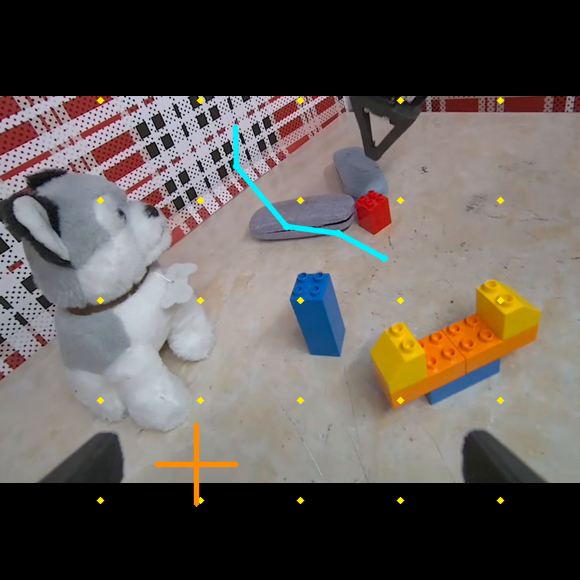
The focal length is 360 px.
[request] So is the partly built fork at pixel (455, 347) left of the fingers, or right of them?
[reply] Right
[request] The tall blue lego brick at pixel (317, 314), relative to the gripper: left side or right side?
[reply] Right
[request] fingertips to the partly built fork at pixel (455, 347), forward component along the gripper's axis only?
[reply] 0.155 m
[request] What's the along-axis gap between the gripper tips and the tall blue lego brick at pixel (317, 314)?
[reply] 0.200 m
